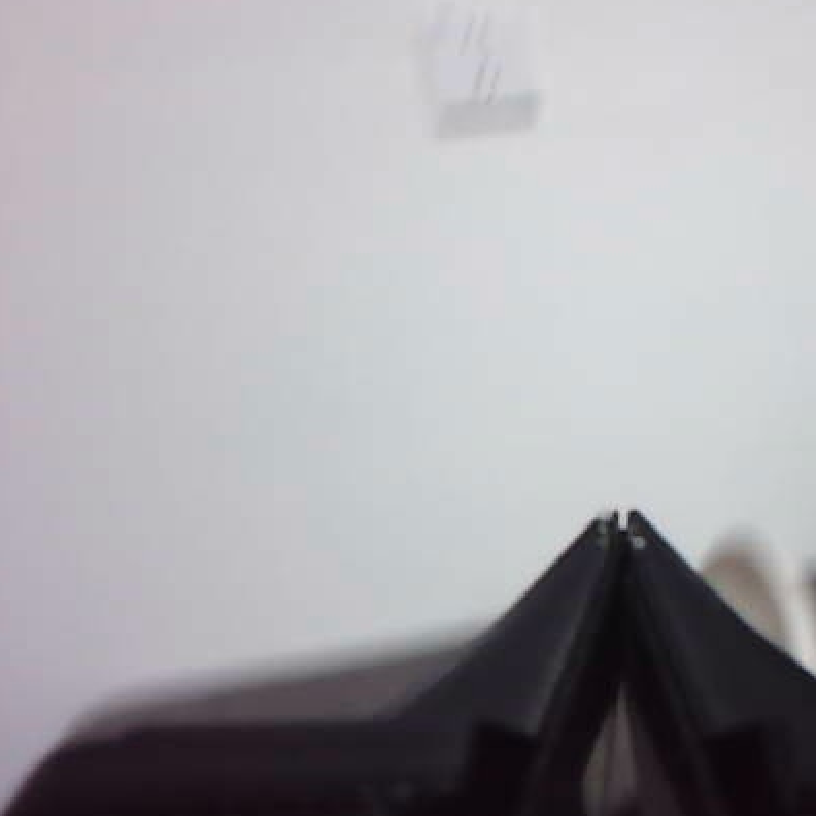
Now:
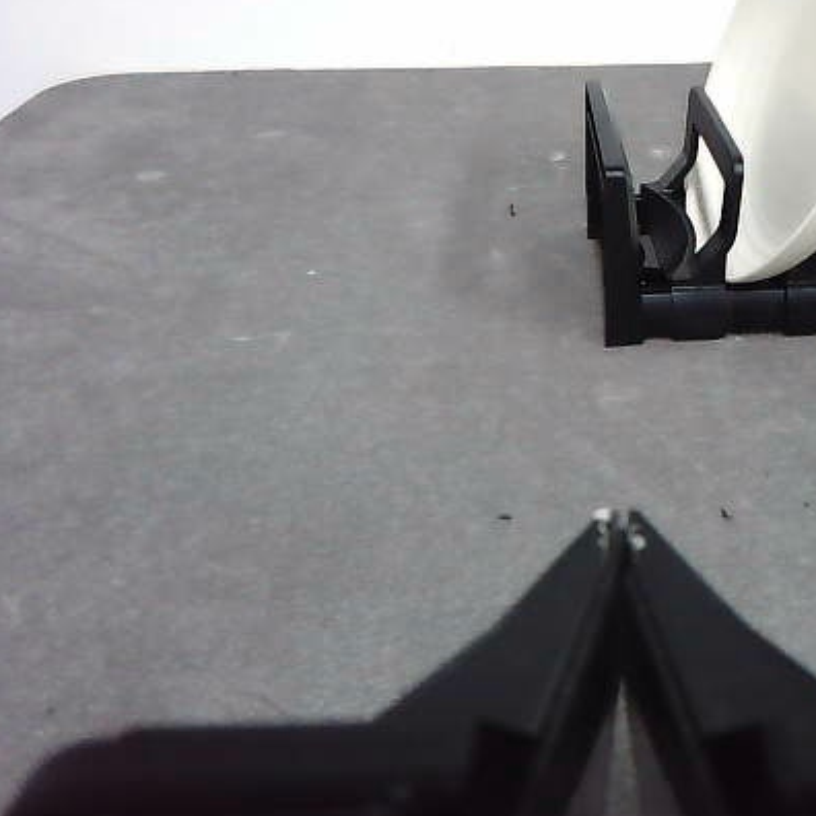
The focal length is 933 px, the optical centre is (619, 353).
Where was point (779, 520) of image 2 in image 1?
out of view
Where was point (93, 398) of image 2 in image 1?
out of view
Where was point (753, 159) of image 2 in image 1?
hidden
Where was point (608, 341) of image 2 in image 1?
out of view
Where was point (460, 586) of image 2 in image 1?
out of view
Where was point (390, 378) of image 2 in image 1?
out of view
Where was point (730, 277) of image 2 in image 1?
out of view
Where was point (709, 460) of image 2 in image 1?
out of view
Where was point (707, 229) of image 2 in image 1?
out of view
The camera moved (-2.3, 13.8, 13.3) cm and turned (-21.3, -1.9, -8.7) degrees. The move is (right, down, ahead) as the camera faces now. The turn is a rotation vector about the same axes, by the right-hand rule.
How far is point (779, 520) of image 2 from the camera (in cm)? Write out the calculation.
Same point in image 1: out of view, so can't triangulate
Depth by eye ≈ 31.0 cm
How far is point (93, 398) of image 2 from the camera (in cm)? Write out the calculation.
Same point in image 1: out of view, so can't triangulate
Depth by eye ≈ 36.3 cm
